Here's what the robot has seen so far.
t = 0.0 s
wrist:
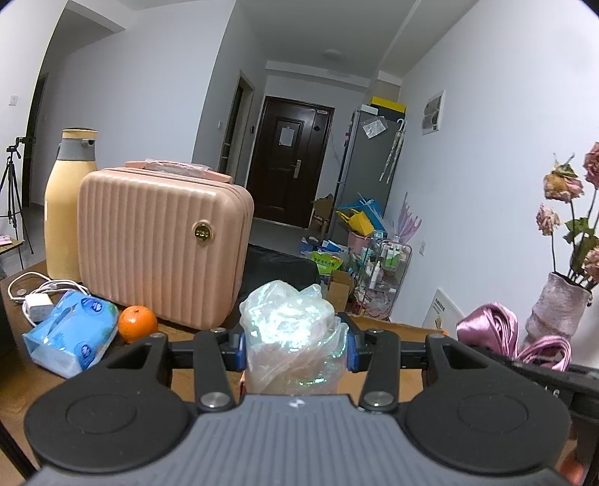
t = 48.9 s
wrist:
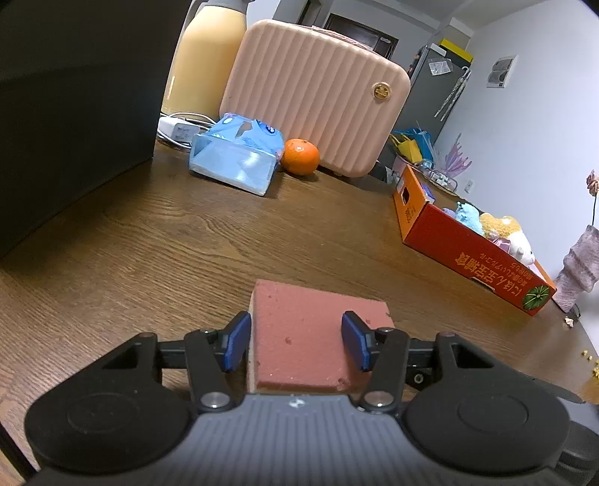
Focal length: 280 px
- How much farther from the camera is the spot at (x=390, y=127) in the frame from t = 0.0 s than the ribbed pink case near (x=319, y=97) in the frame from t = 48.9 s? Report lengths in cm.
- 223.6 cm.
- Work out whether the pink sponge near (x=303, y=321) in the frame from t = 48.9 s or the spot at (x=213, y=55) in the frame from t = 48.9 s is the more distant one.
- The spot at (x=213, y=55) in the frame from t = 48.9 s.
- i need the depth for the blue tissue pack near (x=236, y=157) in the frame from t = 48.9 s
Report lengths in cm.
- 30.6 cm.
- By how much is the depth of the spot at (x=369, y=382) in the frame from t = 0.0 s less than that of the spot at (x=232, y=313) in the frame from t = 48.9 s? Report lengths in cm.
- 12.1 cm.
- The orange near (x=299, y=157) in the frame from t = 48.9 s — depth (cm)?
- 40.7 cm.
